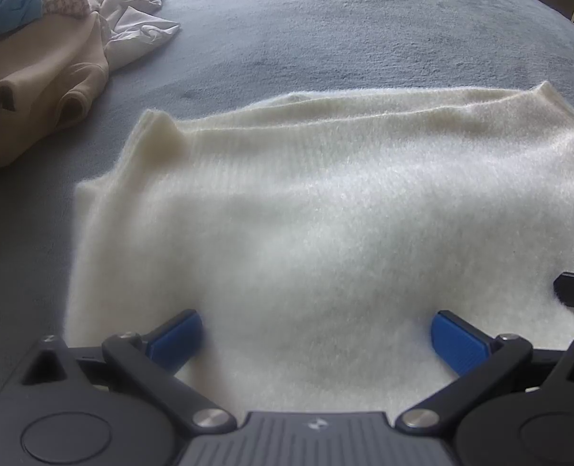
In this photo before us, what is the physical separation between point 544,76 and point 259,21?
1.201 feet

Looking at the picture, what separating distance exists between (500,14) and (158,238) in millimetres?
662

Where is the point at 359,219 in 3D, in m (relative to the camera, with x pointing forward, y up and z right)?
(0.173, 0.006, 0.036)

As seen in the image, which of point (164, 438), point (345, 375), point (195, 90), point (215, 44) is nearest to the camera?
point (164, 438)

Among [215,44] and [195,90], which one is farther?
[215,44]

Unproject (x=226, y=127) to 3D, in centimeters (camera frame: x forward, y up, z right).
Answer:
(22.3, 6.8, -4.0)

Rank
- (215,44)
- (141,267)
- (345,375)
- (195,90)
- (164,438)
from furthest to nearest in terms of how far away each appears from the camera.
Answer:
(215,44) > (195,90) > (141,267) > (345,375) > (164,438)

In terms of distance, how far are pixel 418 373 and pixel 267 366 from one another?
0.062m

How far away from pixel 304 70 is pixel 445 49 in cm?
18.2

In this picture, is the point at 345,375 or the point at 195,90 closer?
the point at 345,375

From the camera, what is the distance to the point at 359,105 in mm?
240

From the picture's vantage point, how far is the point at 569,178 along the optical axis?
19.3 centimetres

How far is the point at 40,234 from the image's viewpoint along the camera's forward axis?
0.672 ft

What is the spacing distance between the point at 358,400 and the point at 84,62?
38.5cm

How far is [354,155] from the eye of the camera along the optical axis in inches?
8.30

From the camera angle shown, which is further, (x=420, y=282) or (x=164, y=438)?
(x=420, y=282)

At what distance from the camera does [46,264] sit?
0.192 metres

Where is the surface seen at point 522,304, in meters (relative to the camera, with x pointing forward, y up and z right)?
(0.146, -0.036, 0.116)

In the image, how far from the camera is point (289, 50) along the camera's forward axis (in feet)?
1.077

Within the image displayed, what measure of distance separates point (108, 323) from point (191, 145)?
4.69 inches

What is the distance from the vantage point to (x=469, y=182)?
18.6 cm

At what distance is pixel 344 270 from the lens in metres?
0.157

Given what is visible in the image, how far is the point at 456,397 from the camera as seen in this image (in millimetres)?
64
